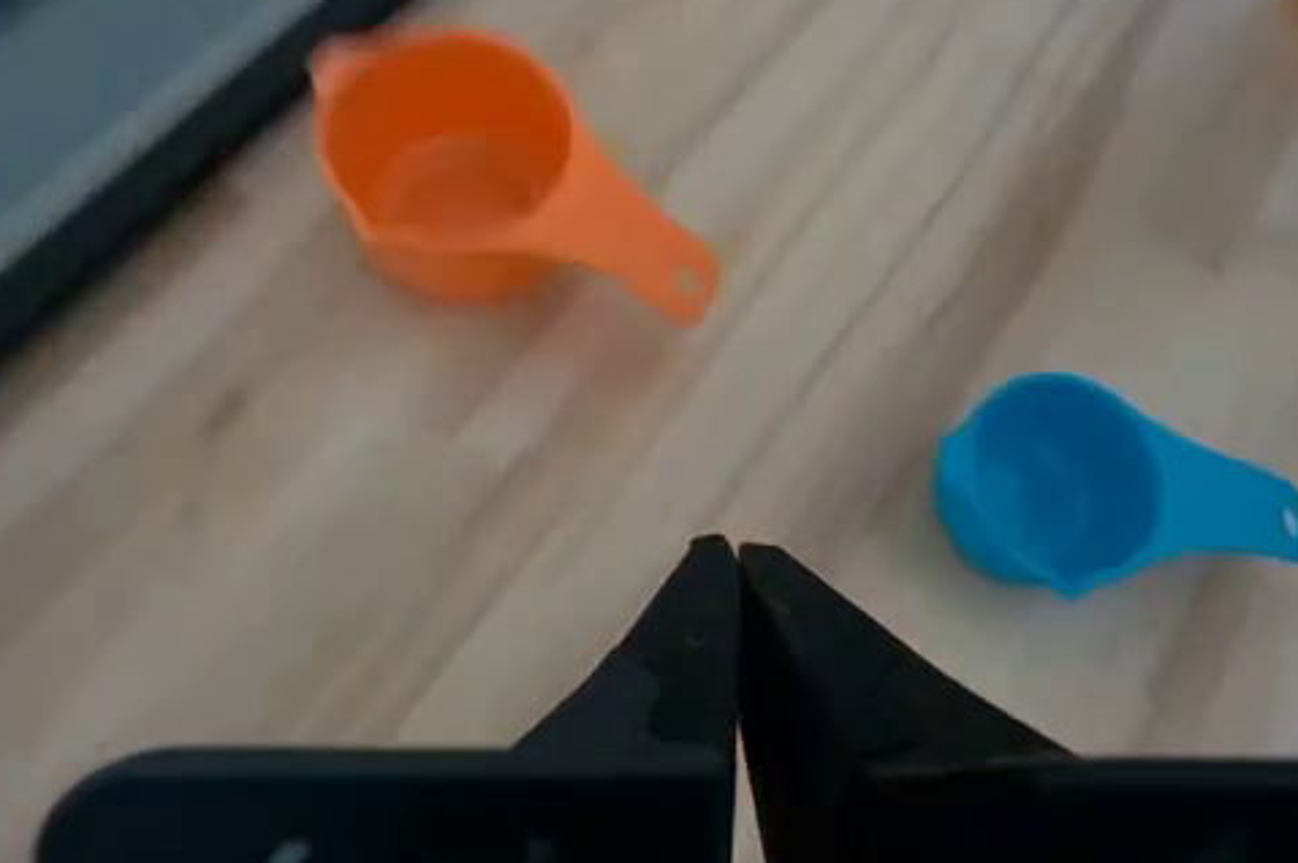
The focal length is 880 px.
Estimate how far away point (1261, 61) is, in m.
0.414
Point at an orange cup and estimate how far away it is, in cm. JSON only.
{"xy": [481, 185], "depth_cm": 34.0}
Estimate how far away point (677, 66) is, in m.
0.373
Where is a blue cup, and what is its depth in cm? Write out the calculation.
Pixel: (1084, 495)
Edges: (939, 503), (1229, 458)
Span in pixels = sqrt((1229 - 939)^2 + (503 - 458)^2) = 293 px
Physical span ≈ 10.3 cm
Distance from the camera = focal length * physical span / span in pixels = 880 * 10.3 / 293 = 30.9 cm
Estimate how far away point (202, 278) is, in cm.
31.8
